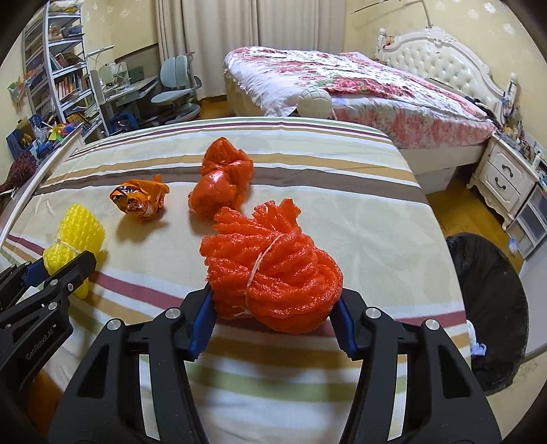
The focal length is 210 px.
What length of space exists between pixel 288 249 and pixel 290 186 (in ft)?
0.395

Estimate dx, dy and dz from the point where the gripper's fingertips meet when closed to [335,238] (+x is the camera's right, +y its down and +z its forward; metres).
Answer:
(0.047, -0.022, 0.031)

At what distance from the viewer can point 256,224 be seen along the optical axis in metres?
0.106

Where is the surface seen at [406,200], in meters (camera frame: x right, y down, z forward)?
(0.141, -0.022, 0.192)

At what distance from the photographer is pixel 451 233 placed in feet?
2.999

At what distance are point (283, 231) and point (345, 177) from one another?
142 mm

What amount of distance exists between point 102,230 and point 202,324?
0.144 metres

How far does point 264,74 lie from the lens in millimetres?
703

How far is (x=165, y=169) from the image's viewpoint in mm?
234

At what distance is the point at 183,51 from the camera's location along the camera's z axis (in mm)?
1716

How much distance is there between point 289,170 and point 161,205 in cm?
13.6

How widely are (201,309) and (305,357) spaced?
0.222 feet

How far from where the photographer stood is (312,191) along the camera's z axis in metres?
0.197

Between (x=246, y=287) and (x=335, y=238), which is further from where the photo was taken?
(x=335, y=238)

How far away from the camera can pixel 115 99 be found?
126.9 cm

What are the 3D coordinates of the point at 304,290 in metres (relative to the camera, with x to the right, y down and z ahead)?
(0.012, 0.028, 0.079)

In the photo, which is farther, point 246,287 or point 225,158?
point 225,158

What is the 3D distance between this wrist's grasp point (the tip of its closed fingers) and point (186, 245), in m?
0.079

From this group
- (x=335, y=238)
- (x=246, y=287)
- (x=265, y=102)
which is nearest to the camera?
(x=246, y=287)

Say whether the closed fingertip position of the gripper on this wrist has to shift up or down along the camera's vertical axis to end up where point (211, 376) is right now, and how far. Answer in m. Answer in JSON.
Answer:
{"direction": "down", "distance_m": 0.054}

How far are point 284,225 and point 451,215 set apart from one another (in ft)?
4.750

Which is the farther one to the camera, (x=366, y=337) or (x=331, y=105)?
(x=331, y=105)

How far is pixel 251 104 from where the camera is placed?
0.725 meters

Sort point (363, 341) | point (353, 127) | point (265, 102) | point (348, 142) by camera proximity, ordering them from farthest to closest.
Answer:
point (265, 102)
point (353, 127)
point (348, 142)
point (363, 341)

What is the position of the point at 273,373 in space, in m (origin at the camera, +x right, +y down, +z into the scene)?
(0.000, 0.086, 0.097)

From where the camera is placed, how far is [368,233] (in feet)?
0.535

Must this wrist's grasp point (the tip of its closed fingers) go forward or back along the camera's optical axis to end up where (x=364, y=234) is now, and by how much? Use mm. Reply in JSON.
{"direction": "forward", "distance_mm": 33}
